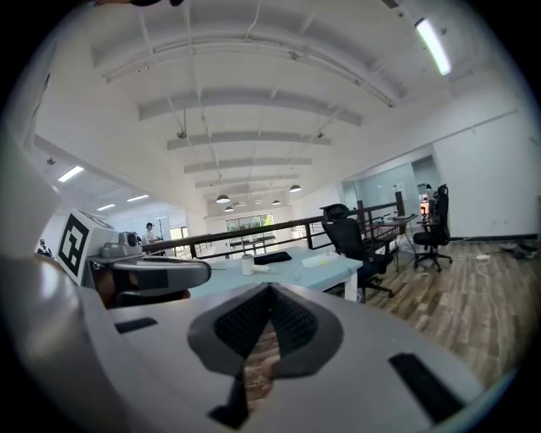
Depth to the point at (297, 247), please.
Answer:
Around 1.261 meters.
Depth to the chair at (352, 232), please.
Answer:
Around 1.015 meters.
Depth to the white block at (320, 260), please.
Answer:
Around 0.712 meters.
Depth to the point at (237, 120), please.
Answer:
Around 2.801 meters.
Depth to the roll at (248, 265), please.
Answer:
Around 0.718 meters.
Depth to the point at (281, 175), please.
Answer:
Around 5.999 meters.
